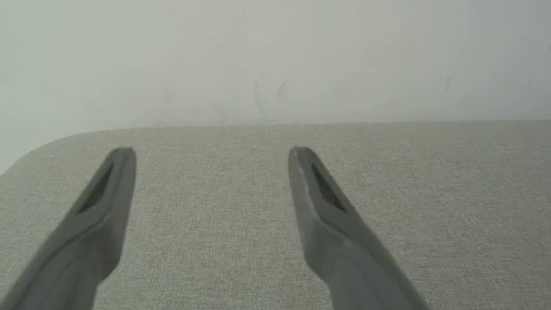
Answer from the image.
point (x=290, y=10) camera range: 500 mm
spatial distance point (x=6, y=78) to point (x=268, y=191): 473 mm
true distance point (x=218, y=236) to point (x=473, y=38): 434 mm
